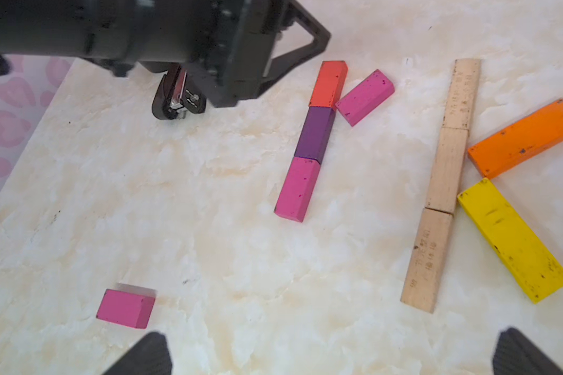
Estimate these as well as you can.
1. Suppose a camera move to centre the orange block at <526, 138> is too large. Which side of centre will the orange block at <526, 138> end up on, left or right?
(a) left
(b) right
a
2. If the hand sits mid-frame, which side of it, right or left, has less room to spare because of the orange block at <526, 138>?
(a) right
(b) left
a
